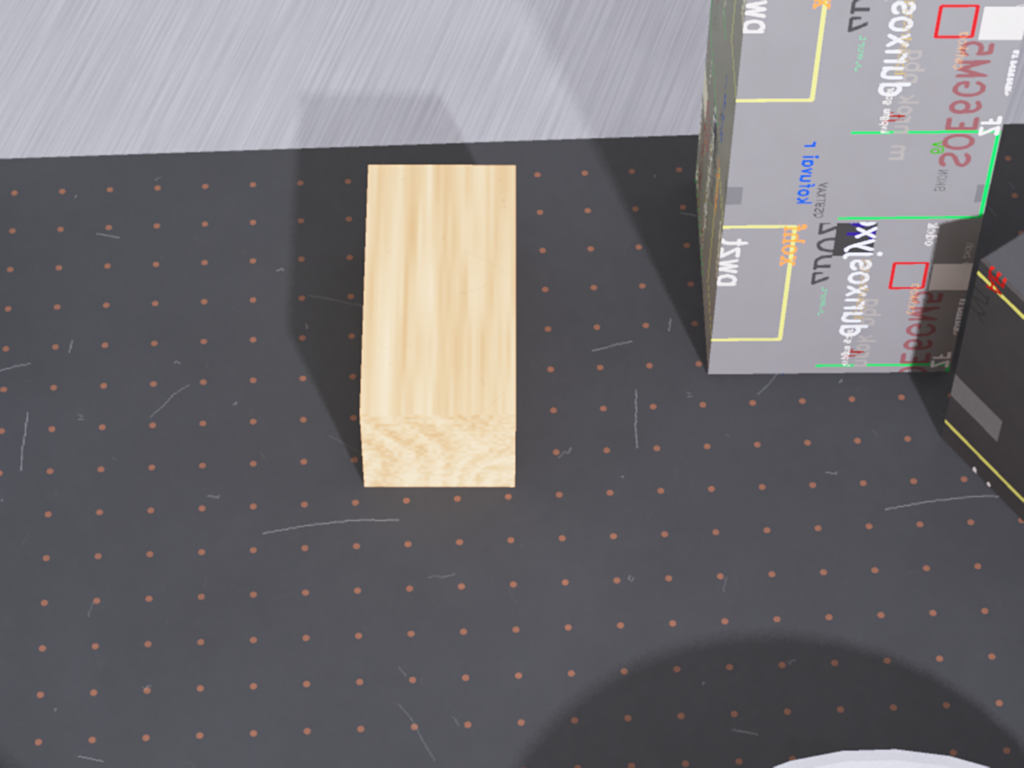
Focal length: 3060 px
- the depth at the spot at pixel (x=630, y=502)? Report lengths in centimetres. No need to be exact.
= 87
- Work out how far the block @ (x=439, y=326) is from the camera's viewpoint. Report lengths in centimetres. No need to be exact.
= 86
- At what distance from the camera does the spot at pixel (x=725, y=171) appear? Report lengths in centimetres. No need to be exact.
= 82
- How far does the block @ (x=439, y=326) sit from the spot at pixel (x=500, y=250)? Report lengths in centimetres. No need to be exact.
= 3
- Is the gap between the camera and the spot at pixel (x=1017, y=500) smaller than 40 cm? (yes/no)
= No
